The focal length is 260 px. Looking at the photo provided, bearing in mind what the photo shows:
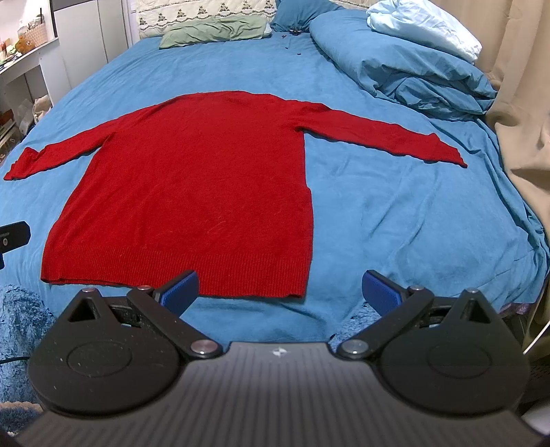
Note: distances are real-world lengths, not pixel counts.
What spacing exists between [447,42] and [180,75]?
91.9 cm

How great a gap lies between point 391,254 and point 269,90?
1.904 feet

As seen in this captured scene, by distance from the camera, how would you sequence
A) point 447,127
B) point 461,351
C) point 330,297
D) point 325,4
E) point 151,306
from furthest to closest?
1. point 325,4
2. point 447,127
3. point 330,297
4. point 151,306
5. point 461,351

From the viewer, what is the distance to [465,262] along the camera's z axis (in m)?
0.304

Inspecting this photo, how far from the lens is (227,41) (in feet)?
3.750

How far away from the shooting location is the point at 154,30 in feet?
4.076

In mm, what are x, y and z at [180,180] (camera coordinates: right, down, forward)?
(-164, -66, 397)

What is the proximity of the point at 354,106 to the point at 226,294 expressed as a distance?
1.785 feet

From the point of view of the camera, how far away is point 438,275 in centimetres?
29.2

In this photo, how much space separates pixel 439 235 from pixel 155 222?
424 millimetres

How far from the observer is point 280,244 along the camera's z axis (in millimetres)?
322

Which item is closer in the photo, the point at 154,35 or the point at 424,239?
the point at 424,239

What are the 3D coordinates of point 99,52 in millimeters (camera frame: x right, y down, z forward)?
(-1106, -1030, 1009)

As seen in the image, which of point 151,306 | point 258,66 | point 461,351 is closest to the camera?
point 461,351

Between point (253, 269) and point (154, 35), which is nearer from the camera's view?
point (253, 269)

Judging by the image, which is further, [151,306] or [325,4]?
[325,4]

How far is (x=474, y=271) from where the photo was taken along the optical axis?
0.294m

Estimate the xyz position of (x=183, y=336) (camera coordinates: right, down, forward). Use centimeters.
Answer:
(-2.7, 3.3, 6.3)

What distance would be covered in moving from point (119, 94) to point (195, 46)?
642mm

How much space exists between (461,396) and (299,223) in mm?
313

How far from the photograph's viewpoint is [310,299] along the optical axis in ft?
0.908

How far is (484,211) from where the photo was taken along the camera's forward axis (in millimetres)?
375

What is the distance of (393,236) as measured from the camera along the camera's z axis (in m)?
0.335
